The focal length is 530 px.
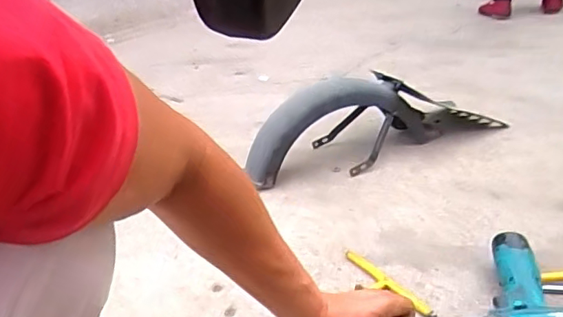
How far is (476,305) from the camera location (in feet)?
2.336

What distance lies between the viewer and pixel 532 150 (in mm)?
1105

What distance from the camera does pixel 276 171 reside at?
1087 mm

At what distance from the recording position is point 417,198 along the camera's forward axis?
97.9 cm

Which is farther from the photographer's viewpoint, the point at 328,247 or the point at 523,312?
the point at 328,247

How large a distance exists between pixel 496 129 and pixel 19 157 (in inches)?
46.46

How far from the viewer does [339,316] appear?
530 millimetres

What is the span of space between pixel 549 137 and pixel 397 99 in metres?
0.343

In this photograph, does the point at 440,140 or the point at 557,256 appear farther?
the point at 440,140

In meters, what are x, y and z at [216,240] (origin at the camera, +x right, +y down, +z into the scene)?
(-0.058, 0.073, 0.469)

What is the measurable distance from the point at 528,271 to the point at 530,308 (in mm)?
69

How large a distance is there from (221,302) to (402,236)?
314 mm

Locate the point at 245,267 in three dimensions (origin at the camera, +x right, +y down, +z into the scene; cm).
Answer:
(-3.3, 10.0, 48.6)

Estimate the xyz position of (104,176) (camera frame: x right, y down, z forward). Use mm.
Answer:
(-86, 9, 259)

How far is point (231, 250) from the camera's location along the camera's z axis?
47.4 cm

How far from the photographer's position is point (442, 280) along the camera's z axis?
764mm

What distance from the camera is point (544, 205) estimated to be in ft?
2.948

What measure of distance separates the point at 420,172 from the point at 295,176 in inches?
10.34

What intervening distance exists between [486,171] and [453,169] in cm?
6.4

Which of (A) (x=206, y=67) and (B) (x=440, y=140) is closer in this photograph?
(B) (x=440, y=140)

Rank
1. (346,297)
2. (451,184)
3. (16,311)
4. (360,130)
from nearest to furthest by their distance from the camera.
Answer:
(16,311), (346,297), (451,184), (360,130)

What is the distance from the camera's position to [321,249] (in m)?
0.867

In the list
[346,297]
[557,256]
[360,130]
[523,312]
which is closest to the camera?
[346,297]
